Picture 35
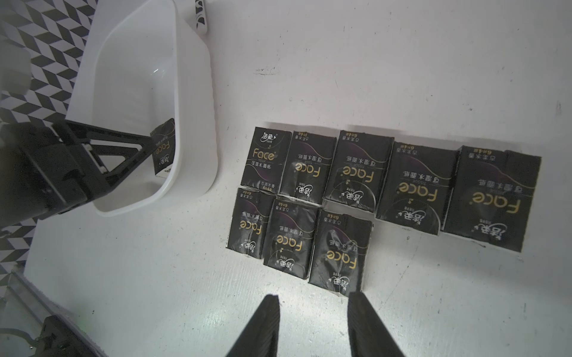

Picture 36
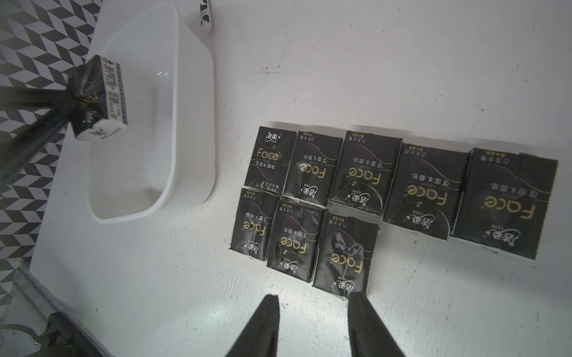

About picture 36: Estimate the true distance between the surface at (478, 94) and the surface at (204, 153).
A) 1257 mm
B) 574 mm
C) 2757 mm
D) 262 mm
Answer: D) 262 mm
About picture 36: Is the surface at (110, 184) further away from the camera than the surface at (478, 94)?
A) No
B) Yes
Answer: B) Yes
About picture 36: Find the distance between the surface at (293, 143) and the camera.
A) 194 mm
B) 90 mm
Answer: A) 194 mm
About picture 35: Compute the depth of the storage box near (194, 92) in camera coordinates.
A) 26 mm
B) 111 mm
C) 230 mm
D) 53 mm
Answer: C) 230 mm
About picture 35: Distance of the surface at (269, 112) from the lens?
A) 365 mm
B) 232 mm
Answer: B) 232 mm
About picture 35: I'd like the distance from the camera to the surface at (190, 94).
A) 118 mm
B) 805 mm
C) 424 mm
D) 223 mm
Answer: D) 223 mm
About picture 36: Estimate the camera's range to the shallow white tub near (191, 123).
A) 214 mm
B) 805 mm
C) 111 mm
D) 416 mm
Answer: A) 214 mm
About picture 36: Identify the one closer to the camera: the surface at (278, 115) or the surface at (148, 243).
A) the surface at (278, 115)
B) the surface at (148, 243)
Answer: A) the surface at (278, 115)
